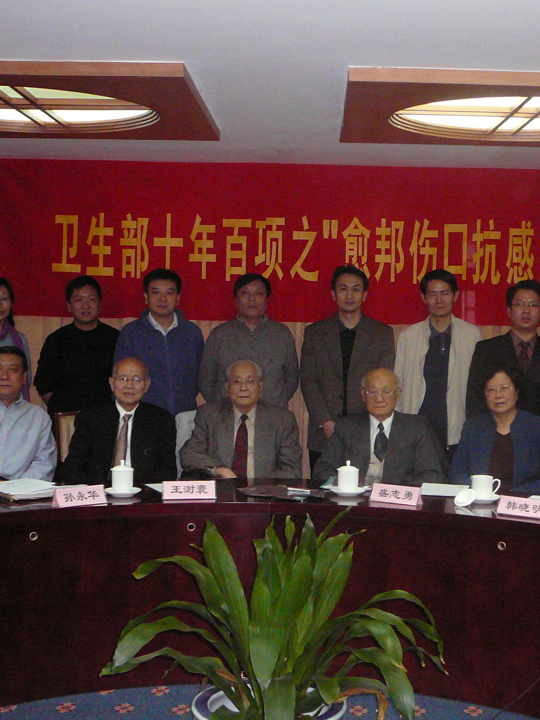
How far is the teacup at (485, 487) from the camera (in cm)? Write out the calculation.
Endpoints: (470, 486), (500, 486)
Actual size ≈ 11.7 cm
Size in the image = 500 − 470 = 30 px
Focal length ≈ 1140 px
Distance = focal length × actual size ÷ size in the image = 1140 × 11.7 ÷ 30 = 444.6 cm
